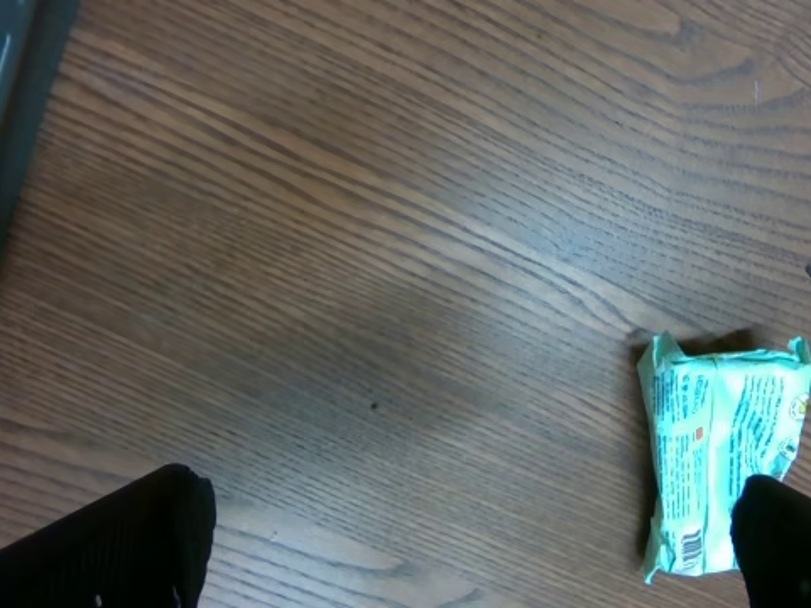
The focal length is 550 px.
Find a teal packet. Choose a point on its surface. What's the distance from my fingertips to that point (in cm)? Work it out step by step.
Where the fingertips would meet: at (462, 500), depth ≈ 9.5 cm
Teal packet: at (727, 399), depth ≈ 23.8 cm
Ahead = object depth − fingertip depth = 23.8 − 9.5 = 14.3 cm
Right of the fingertips ≈ 11.4 cm
Down from the fingertips ≈ 0.7 cm
Distance = √(ahead² + right² + down²) = √(14.3² + 11.4² + 0.7²) = 18.3 cm
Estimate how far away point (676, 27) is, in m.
0.25
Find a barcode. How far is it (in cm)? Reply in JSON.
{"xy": [693, 539], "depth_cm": 25.1}
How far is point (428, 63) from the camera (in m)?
0.24
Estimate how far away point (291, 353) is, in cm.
24.8
